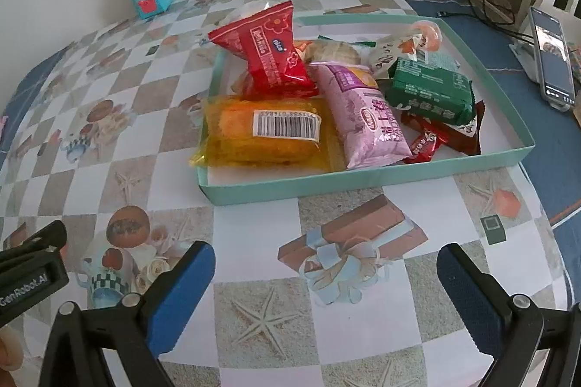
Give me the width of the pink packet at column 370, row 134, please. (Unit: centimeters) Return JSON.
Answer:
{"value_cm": 4.2}
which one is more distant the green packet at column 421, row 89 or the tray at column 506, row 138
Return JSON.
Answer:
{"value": "tray"}
